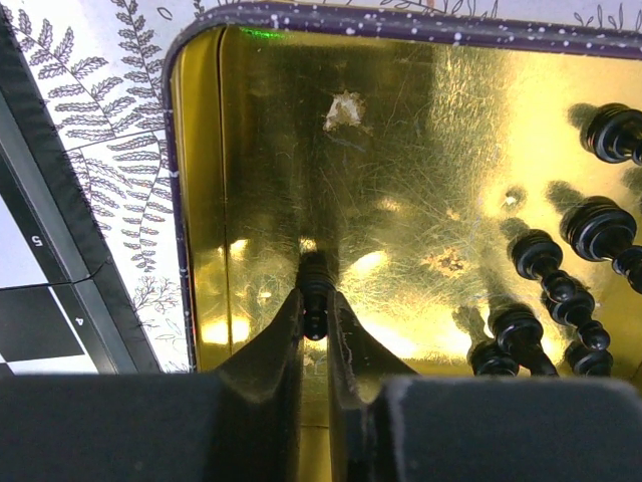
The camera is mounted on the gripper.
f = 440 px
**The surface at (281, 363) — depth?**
roughly 0.083 m

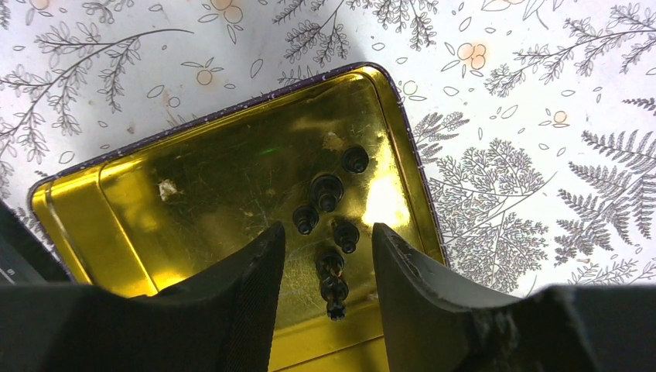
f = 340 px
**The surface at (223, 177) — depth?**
roughly 0.195 m

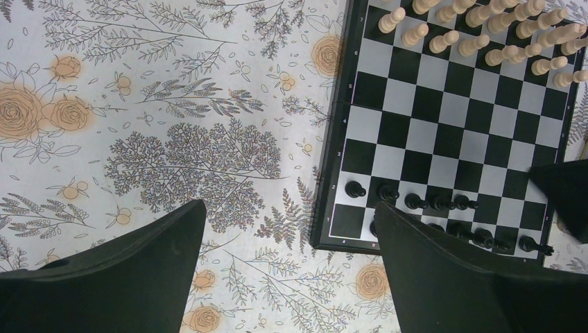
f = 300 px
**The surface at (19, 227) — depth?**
roughly 0.248 m

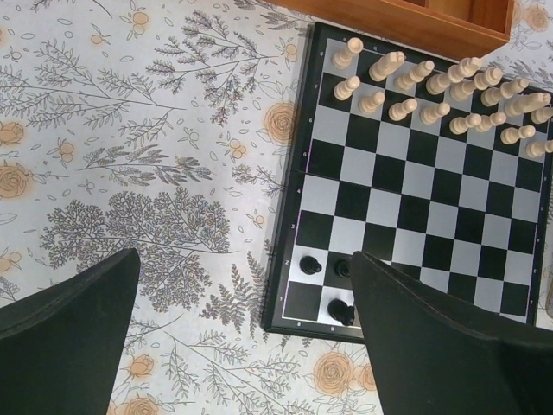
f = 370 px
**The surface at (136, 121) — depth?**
roughly 0.312 m

